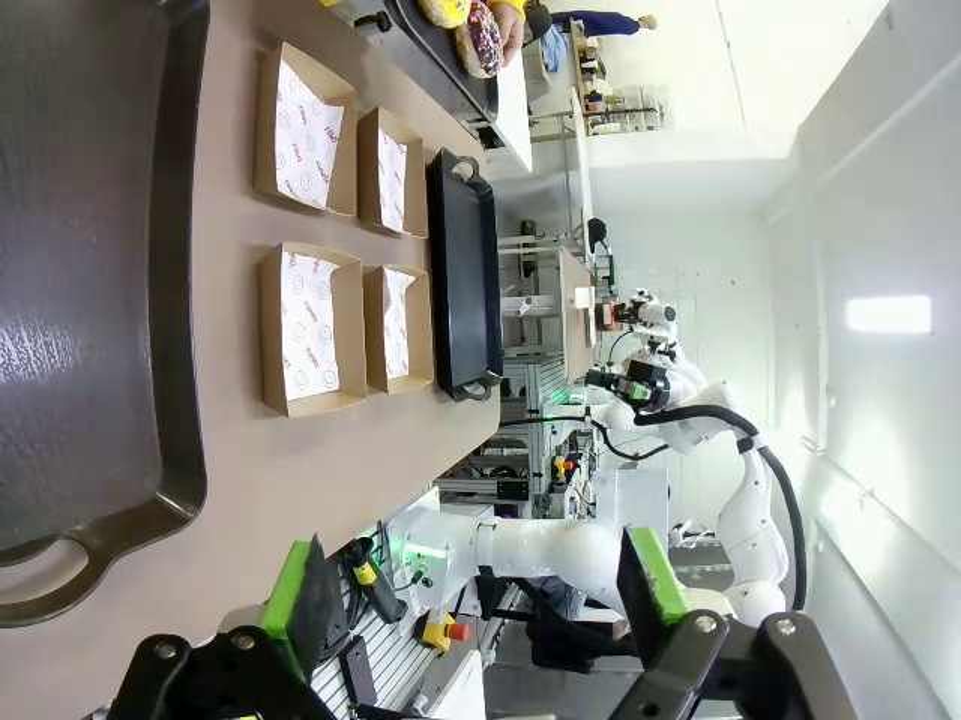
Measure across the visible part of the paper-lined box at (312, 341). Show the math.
Real size: about 15.7 cm
Edge pixels: (310, 245), (315, 413)
Size in the image = sqrt((315 - 310)^2 + (413 - 245)^2) = 168 px
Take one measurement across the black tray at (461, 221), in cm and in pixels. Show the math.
Real size: about 41.6 cm
Edge pixels: (459, 158), (471, 398)
Size in the image = sqrt((471 - 459)^2 + (398 - 158)^2) = 240 px
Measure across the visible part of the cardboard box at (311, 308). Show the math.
Real size: about 15.7 cm
Edge pixels: (309, 245), (315, 413)
Size in the image = sqrt((315 - 309)^2 + (413 - 245)^2) = 168 px
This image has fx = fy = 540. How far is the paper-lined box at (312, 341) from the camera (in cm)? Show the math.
Distance from the camera = focal length * real size / size in the image = 540 * 15.7 / 168 = 50.5 cm
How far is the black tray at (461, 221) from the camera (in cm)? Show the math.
Distance from the camera = focal length * real size / size in the image = 540 * 41.6 / 240 = 93.6 cm
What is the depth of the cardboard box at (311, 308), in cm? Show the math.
Distance from the camera = focal length * real size / size in the image = 540 * 15.7 / 168 = 50.5 cm
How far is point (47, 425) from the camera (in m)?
0.233
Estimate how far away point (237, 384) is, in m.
0.398
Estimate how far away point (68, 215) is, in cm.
24.4
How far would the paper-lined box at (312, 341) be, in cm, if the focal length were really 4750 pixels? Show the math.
Distance from the camera = focal length * real size / size in the image = 4750 * 15.7 / 168 = 443.9 cm
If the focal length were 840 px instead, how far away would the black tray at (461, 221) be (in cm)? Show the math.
Distance from the camera = focal length * real size / size in the image = 840 * 41.6 / 240 = 145.6 cm
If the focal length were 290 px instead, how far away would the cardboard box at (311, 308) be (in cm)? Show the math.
Distance from the camera = focal length * real size / size in the image = 290 * 15.7 / 168 = 27.1 cm
